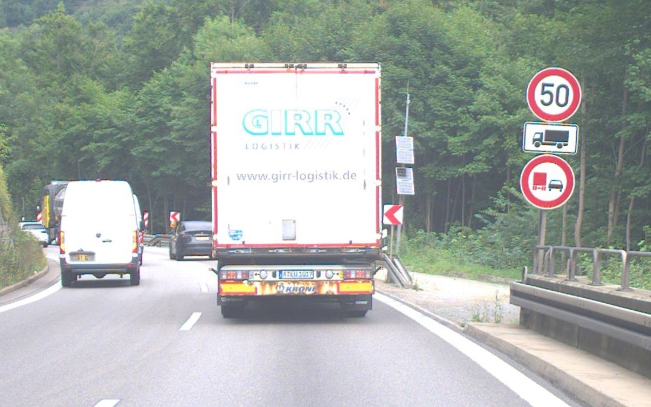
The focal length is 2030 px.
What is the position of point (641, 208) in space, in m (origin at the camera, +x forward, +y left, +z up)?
(67.92, -10.58, -0.17)

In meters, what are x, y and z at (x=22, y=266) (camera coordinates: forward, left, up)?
(48.85, 7.27, -1.51)

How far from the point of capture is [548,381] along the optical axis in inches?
755

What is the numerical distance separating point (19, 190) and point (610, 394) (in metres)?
52.9

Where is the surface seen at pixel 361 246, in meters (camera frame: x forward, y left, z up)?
(29.80, -0.54, -0.62)

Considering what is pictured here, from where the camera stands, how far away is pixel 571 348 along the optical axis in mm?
22134

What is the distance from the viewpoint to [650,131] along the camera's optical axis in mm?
64392

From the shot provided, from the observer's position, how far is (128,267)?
4934 cm

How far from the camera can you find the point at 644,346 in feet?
61.9

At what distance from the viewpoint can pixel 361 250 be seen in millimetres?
29711

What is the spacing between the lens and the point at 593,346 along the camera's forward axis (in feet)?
73.4

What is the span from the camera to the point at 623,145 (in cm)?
7163

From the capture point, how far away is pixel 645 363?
62.4ft

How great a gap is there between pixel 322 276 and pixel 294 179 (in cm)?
154
